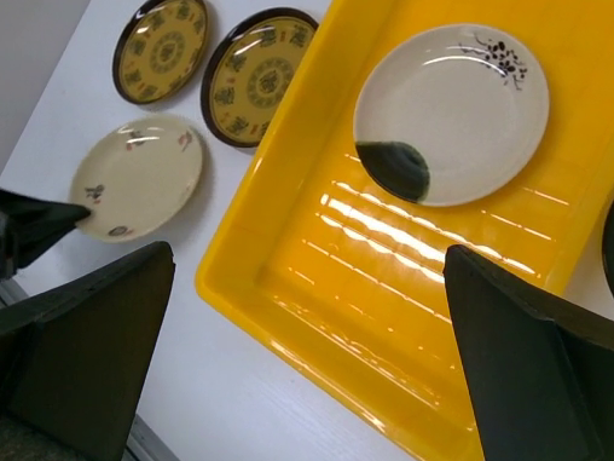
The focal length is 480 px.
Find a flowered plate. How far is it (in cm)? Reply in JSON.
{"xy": [452, 110], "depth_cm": 37.4}
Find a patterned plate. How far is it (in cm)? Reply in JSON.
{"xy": [138, 177], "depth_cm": 52.1}
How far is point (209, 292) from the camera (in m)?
0.38
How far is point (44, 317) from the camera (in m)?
0.09
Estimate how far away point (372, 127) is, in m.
0.40
